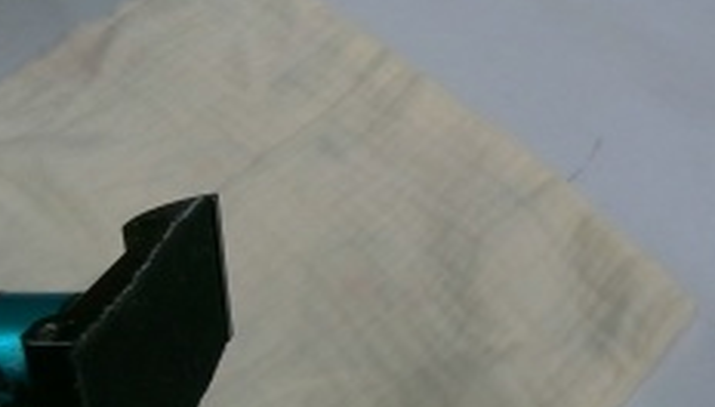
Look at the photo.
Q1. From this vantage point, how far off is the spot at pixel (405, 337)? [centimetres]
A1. Maybe 21.5 cm.

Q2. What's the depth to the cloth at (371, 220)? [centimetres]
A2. The depth is 24.2 cm.

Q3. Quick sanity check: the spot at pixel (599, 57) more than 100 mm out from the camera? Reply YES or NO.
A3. YES

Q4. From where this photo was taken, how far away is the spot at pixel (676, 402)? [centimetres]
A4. About 18.8 cm.

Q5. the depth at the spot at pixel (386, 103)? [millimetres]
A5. It's 273 mm away.

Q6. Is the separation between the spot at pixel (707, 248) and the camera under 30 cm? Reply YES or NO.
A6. YES

